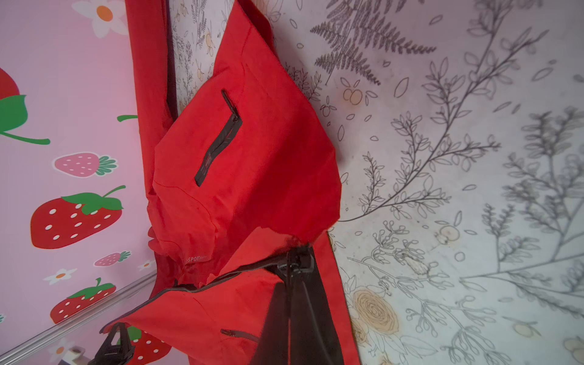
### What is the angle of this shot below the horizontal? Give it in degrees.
42

